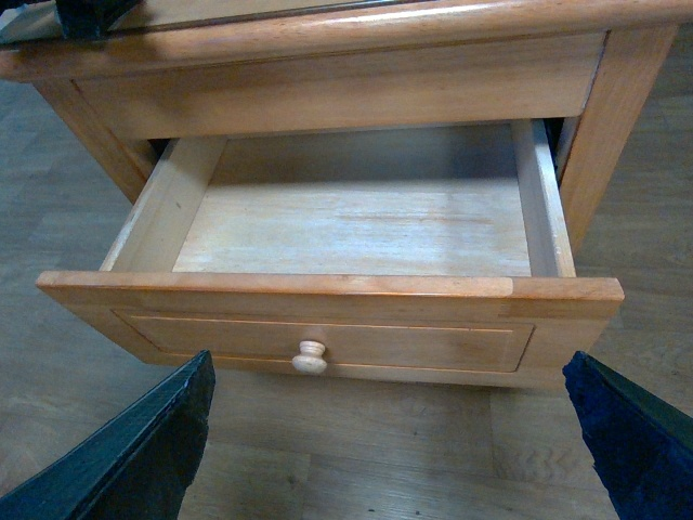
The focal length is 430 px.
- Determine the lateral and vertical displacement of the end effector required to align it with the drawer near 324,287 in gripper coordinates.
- left: 2.1cm, then down: 6.4cm
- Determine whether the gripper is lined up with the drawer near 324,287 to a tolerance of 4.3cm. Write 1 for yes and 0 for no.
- 0
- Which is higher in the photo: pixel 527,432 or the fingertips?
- the fingertips
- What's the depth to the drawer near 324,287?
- 24.5cm
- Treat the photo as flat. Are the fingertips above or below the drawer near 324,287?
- below
